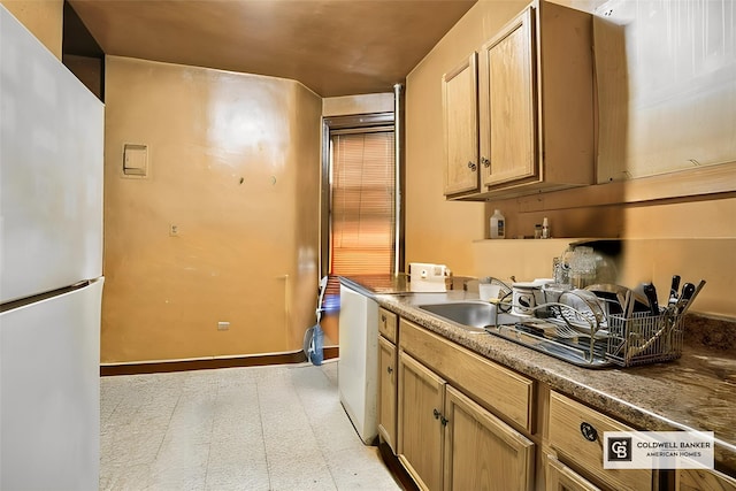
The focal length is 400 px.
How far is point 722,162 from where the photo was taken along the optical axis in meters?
1.13

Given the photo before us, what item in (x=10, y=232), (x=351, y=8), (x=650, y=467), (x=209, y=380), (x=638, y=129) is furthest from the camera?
(x=209, y=380)

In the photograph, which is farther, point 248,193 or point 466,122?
point 248,193

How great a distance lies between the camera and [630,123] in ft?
4.67

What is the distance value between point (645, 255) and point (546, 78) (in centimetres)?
73

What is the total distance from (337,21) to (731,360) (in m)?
2.72

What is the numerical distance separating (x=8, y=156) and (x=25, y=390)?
48 centimetres

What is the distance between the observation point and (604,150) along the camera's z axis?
5.01 ft

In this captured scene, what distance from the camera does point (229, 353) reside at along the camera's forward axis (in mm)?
3537

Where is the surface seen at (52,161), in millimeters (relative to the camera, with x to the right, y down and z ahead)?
(-789, -210, 1007)

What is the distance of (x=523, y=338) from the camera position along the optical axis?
1.15 m

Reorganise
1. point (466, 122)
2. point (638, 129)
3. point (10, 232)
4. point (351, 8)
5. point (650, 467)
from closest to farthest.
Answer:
point (650, 467), point (10, 232), point (638, 129), point (466, 122), point (351, 8)

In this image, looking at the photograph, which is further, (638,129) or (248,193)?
(248,193)

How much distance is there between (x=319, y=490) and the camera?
1.79 m

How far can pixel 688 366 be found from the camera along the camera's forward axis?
37.1 inches

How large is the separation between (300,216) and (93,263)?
245cm

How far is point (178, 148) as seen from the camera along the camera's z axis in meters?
3.41

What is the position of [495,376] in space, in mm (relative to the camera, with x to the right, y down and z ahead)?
(344, 355, 1092)

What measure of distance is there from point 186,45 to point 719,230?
11.2ft

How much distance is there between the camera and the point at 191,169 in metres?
3.45

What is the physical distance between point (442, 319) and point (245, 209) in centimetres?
258

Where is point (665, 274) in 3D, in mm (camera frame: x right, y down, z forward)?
(941, 91, 1274)

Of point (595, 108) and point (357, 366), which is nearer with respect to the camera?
point (595, 108)
